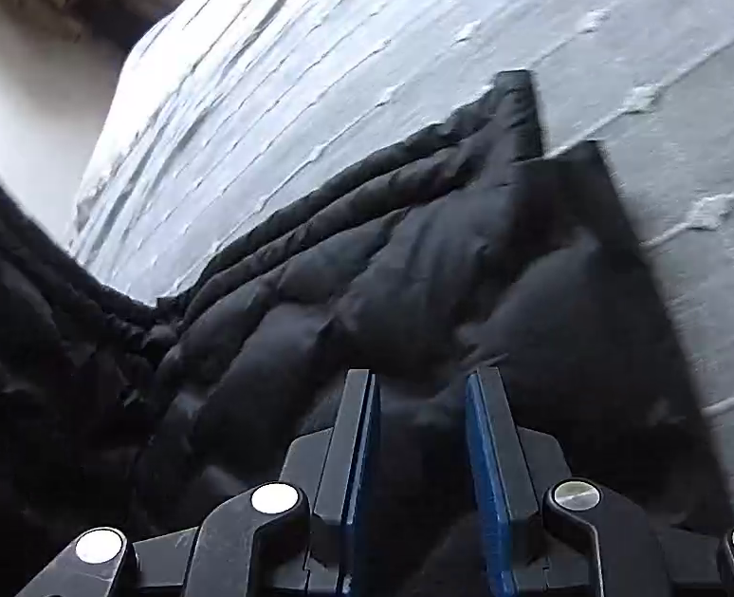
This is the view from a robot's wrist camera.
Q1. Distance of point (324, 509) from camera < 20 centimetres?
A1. Yes.

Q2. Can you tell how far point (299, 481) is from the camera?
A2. 8.6 centimetres from the camera.

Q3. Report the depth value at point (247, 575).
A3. Maybe 6.5 centimetres.

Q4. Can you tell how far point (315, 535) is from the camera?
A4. The camera is 7.7 centimetres from point (315, 535).

